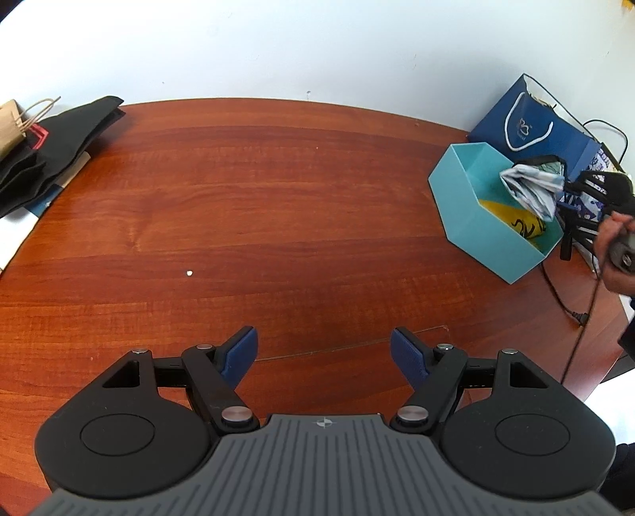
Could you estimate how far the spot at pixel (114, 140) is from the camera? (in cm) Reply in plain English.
From the lens, the spot at pixel (114, 140) is about 36.0 centimetres away.
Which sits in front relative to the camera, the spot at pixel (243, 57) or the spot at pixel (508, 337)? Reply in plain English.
Out of the spot at pixel (243, 57) and the spot at pixel (508, 337), closest to the camera is the spot at pixel (508, 337).
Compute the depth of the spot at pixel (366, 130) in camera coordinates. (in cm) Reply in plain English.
Seen from the camera, the spot at pixel (366, 130) lies at a depth of 51.3 centimetres.
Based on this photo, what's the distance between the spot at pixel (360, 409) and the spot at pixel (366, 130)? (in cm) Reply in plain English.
The spot at pixel (360, 409) and the spot at pixel (366, 130) are 46.4 centimetres apart.
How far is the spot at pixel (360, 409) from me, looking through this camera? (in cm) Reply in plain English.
From the viewpoint of this photo, the spot at pixel (360, 409) is 26.1 centimetres away.
